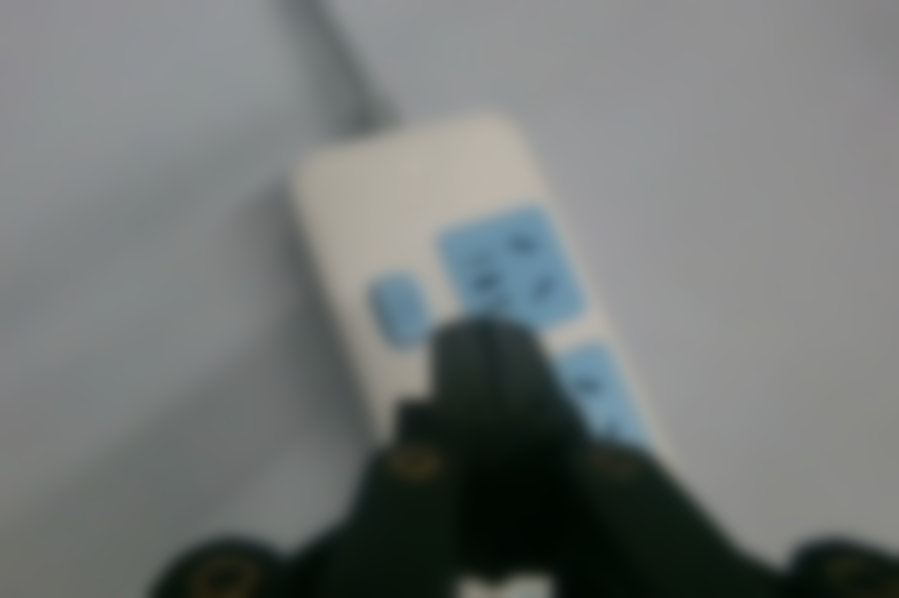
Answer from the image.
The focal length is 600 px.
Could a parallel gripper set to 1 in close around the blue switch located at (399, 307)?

yes

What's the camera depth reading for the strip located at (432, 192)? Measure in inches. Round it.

about 6 in

